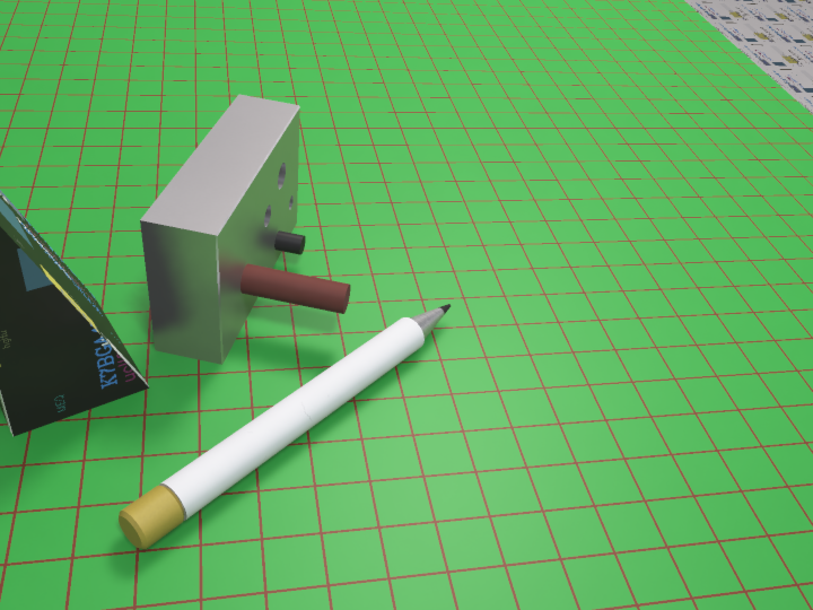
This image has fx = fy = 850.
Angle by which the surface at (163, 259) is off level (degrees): 90°
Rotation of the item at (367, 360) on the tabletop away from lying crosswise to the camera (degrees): 49°
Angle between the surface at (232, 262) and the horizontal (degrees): 90°
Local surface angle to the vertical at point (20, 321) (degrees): 0°
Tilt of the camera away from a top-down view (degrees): 50°
